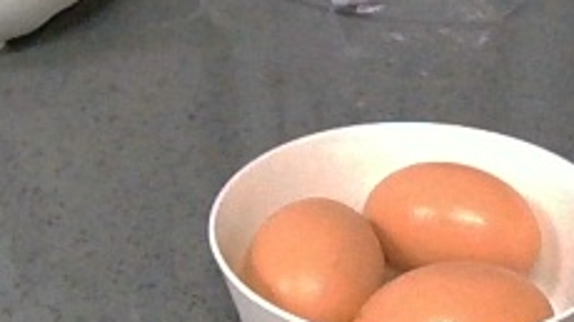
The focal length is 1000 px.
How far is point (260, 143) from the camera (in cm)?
42.9
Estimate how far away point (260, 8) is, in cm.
57.9
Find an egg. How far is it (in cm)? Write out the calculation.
Location: (442, 303)
Edges: (361, 311), (539, 291)
Span in pixels = sqrt((539 - 361)^2 + (311 - 291)^2) = 179 px
Real span: about 4.8 cm
Depth = focal length * real span / span in pixels = 1000 * 4.8 / 179 = 26.8 cm
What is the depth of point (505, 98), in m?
0.473
